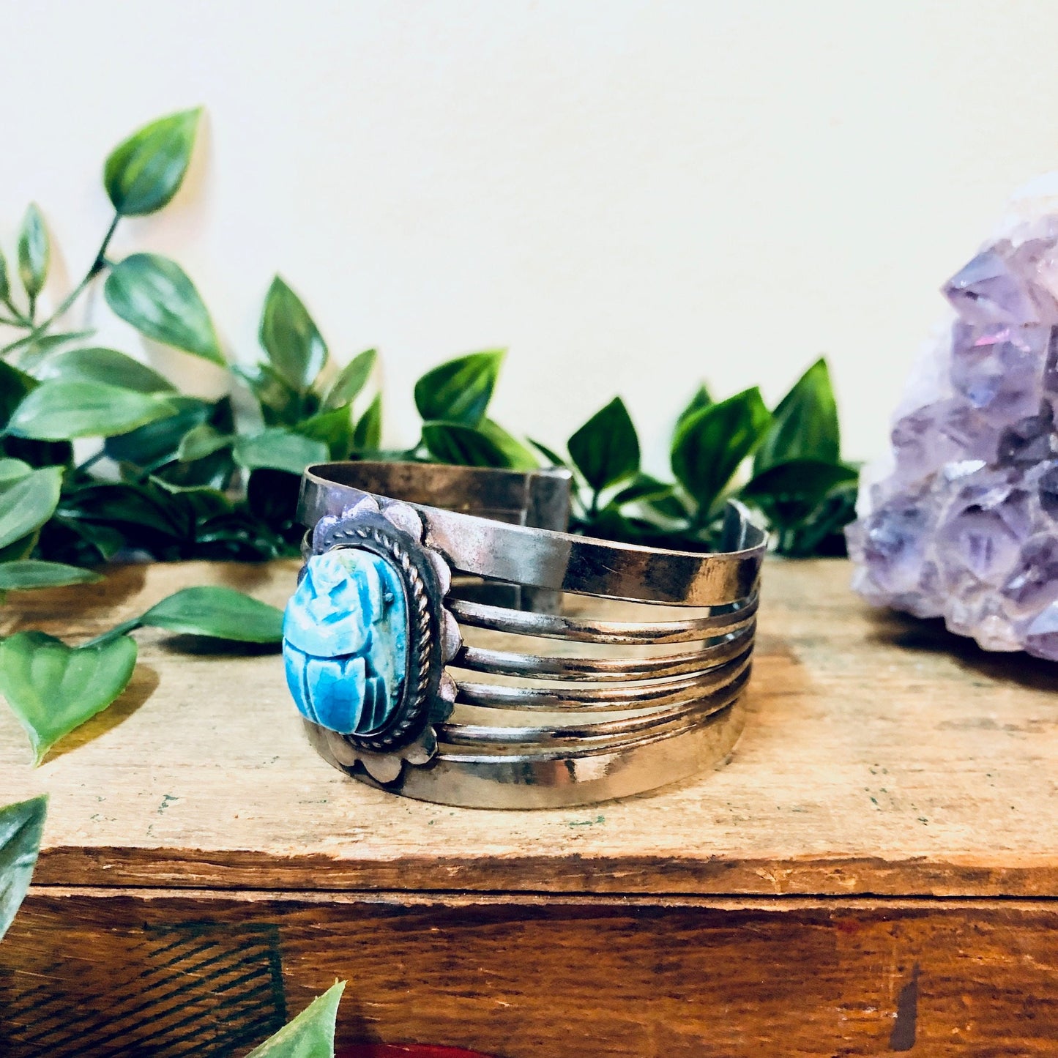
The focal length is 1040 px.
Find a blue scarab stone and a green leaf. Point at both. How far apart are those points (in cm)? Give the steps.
Blue scarab stone: pixel (348, 641), depth ≈ 13.3 cm
Green leaf: pixel (83, 411), depth ≈ 17.1 cm
Gap across the image ≈ 6.0 cm
Depth gap = 17.1 - 13.3 = 3.8 cm
Distance = √(gap across the image² + depth gap²) = √(6.0² + 3.8²) = 7.1 cm
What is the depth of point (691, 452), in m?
0.203
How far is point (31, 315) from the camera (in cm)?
20.2
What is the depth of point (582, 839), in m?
0.129
